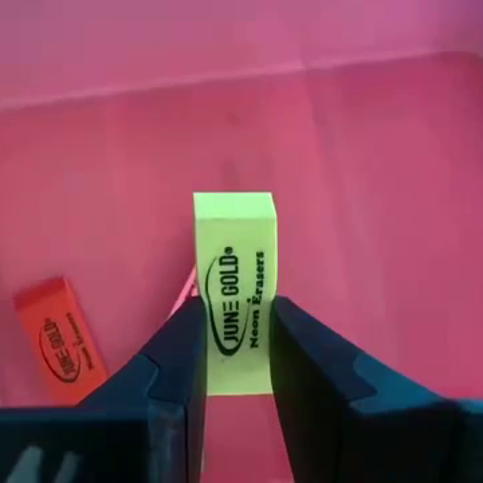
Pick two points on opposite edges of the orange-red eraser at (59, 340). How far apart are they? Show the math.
Physical span: about 2.0 cm
Edge pixels: (36, 351), (87, 329)
Apparent span = sqrt((87 - 36)^2 + (351 - 329)^2) = 56 px
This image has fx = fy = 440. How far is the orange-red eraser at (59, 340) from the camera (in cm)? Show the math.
Distance = focal length * physical span / apparent span = 440 * 2.0 / 56 = 15.7 cm
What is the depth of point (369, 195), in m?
0.185
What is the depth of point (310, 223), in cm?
18.1
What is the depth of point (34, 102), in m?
0.170
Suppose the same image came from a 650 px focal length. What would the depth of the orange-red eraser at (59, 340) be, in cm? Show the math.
Distance = focal length * physical span / apparent span = 650 * 2.0 / 56 = 23.2 cm
